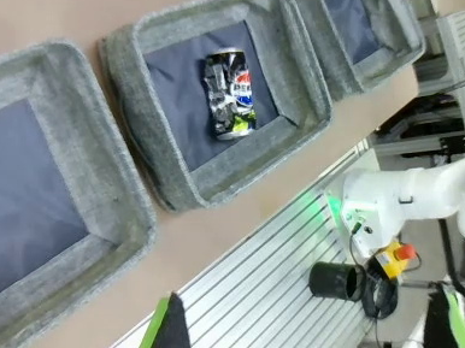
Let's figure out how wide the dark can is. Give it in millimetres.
Approximately 57 millimeters.
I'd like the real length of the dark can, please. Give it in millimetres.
Approximately 113 millimeters.
